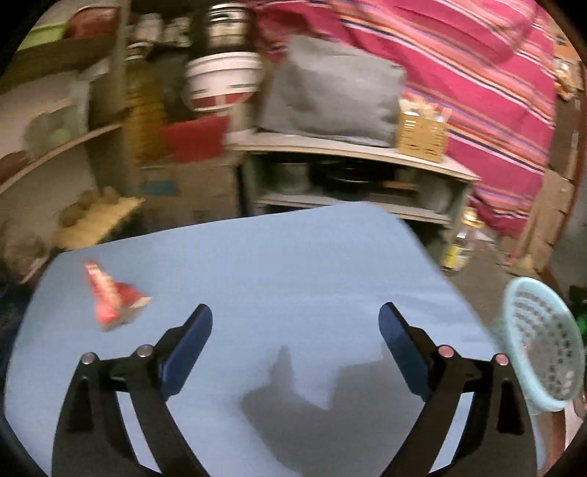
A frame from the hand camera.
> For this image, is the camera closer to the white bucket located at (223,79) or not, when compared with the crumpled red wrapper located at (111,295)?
no
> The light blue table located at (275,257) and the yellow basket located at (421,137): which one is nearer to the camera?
Looks like the light blue table.
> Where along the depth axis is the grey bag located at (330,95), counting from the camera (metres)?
0.587 m from the camera.
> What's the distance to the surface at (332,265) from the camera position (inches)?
Close to 11.6 in.
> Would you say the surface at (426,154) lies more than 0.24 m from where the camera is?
yes
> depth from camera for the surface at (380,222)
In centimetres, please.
37.7 cm.
